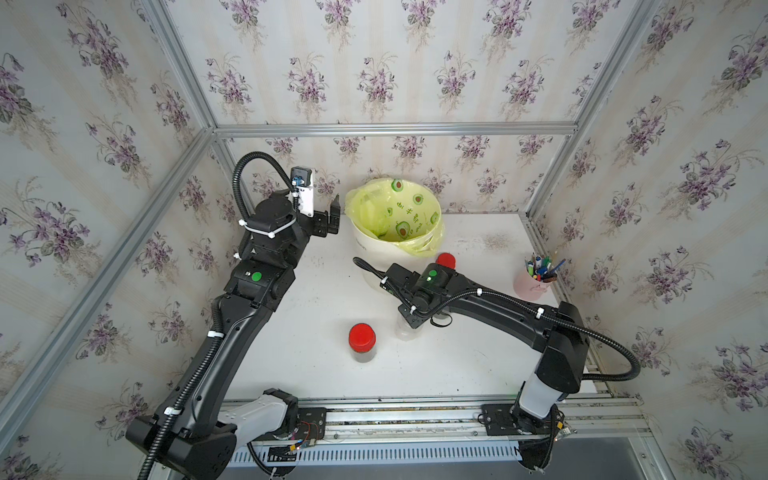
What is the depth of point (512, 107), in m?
0.955
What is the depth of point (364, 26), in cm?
78.7
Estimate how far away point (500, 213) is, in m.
1.275
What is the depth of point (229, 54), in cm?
81.2
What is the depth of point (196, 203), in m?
0.903
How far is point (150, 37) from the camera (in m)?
0.721
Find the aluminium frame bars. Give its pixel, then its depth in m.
(73, 336), 0.503 m
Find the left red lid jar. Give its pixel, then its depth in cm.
(362, 337), 77.2 cm
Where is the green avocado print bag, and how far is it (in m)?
(407, 215), 0.957 m
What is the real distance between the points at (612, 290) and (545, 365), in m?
0.590
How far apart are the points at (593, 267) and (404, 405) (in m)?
0.730
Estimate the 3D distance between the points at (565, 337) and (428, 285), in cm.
22.8
